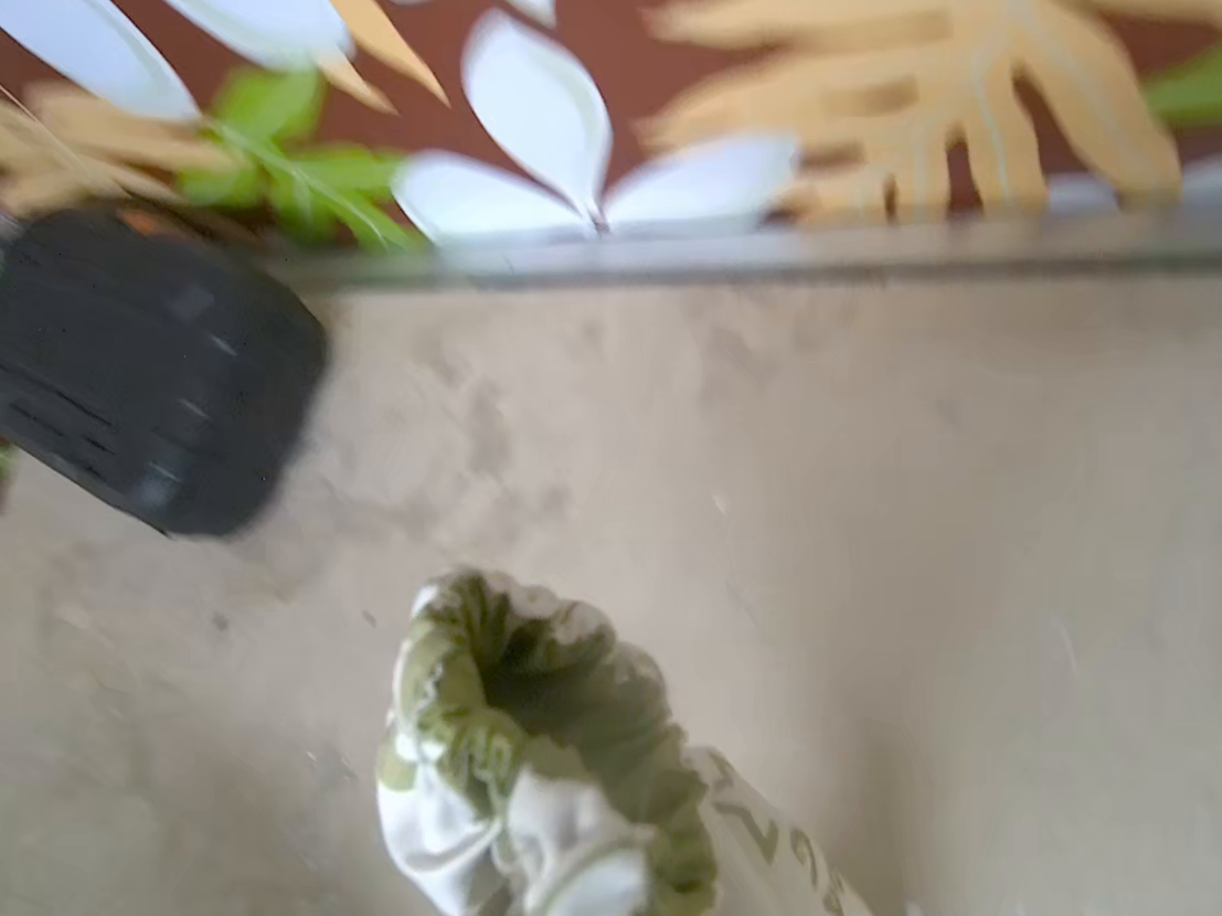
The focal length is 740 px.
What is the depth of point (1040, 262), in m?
0.295
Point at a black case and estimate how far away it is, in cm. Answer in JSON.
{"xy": [144, 357], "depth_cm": 38.6}
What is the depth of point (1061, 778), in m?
0.253
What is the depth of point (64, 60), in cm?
37.0
